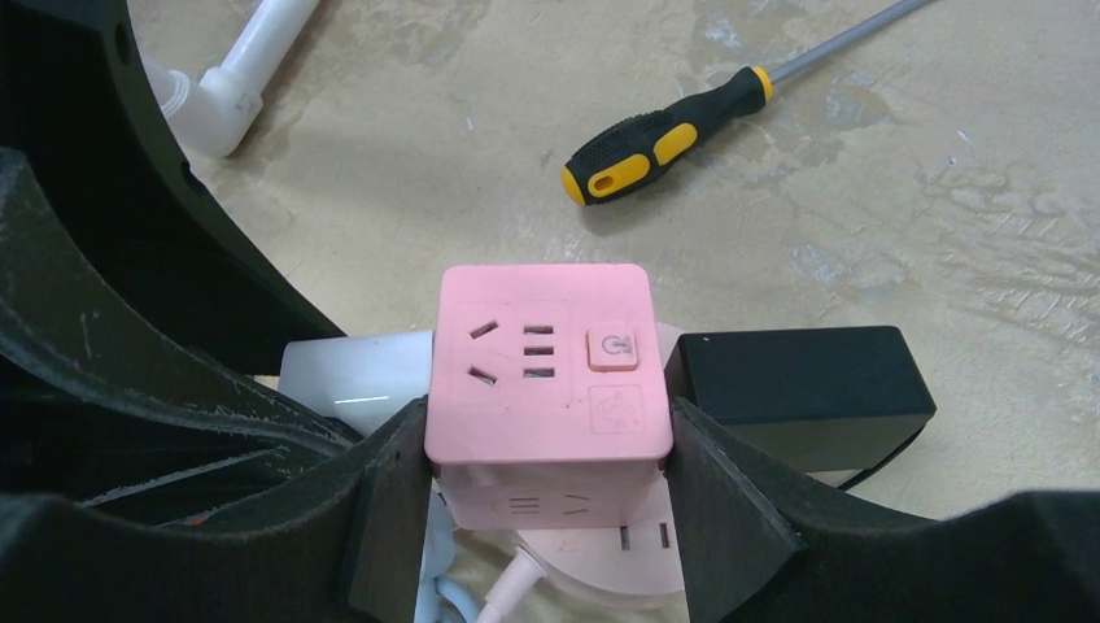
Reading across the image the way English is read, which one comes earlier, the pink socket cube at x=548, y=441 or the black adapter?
the pink socket cube

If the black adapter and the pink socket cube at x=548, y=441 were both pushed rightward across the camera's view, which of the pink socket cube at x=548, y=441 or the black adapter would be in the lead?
the black adapter

